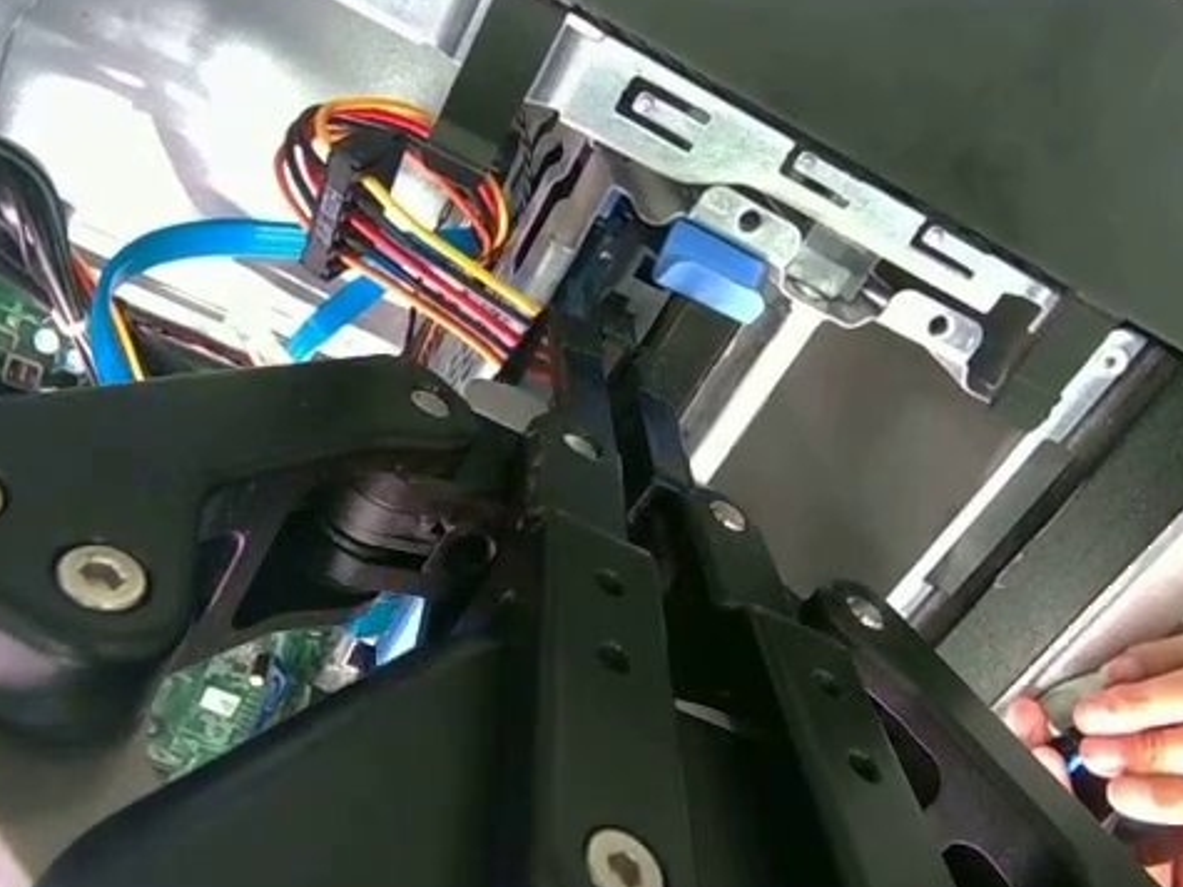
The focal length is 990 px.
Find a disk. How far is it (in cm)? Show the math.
Position in the image: (708, 257)
Edges: (661, 247), (760, 293)
Size in pixels = √((760 − 661)² + (293 − 247)²) = 109 px
Physical size ≈ 1.6 cm
Depth = focal length × physical size / size in pixels = 990 × 1.6 / 109 = 14.5 cm
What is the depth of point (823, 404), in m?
0.26
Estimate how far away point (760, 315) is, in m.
0.16
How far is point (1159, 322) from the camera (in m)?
0.14
